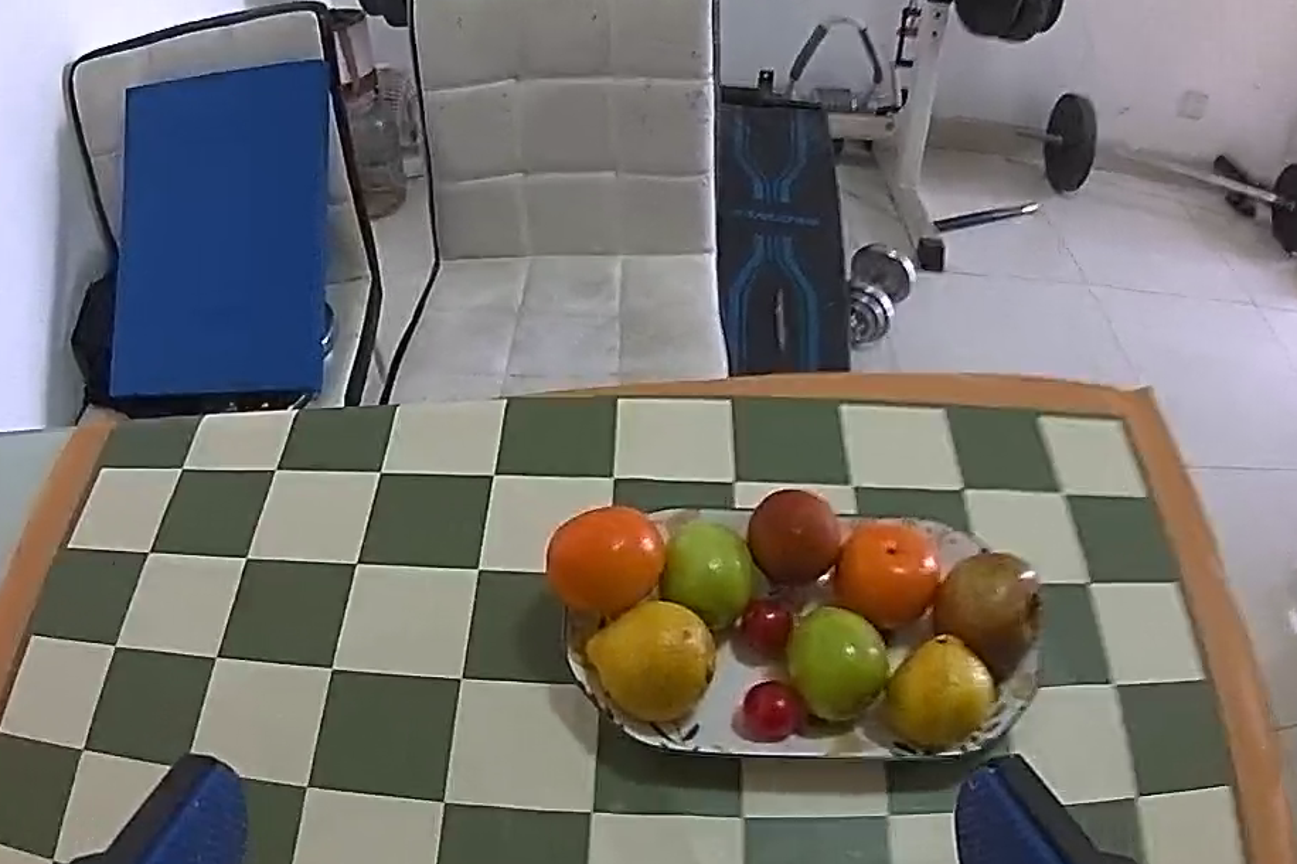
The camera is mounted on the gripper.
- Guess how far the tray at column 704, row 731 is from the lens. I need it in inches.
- Approx. 17.9 inches.
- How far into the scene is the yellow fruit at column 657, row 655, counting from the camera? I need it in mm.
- Approx. 430 millimeters.
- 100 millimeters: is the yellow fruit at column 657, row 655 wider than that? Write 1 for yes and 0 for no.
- 0
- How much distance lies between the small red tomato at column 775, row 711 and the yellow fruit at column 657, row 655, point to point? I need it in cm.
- Approx. 7.3 centimeters.
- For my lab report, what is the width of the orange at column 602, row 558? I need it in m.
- Approx. 0.066 meters.
